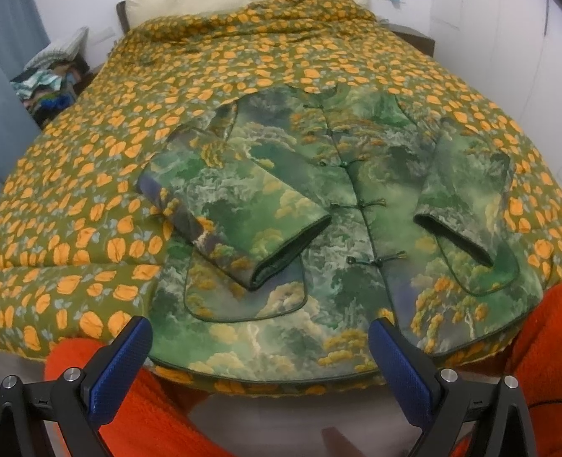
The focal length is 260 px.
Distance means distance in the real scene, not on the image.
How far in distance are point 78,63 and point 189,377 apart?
8.533 ft

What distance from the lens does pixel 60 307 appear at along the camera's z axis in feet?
0.868

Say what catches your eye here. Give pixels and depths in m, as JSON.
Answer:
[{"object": "green landscape-print jacket", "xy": [345, 227], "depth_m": 0.350}, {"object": "orange-flowered green quilt", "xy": [93, 185], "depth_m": 0.461}]

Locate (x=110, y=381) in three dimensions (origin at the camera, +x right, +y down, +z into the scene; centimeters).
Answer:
(-5.8, 5.2, 6.3)

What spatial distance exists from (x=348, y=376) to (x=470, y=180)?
393 millimetres

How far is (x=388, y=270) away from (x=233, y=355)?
0.212 metres

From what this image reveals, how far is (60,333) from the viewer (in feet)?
0.809

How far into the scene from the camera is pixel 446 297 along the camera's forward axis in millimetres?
276

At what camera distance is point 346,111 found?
0.527 m

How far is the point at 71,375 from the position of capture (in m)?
0.055

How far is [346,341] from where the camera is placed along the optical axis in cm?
25.3

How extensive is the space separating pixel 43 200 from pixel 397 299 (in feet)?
2.625

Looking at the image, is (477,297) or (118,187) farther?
(118,187)

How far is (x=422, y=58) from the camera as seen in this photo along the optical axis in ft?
2.827

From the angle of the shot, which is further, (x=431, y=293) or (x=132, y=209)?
(x=132, y=209)

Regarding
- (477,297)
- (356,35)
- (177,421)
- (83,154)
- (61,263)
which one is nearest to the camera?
(177,421)

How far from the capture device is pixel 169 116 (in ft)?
1.946

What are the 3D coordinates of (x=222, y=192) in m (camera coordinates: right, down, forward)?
(-0.084, -0.053, 0.367)
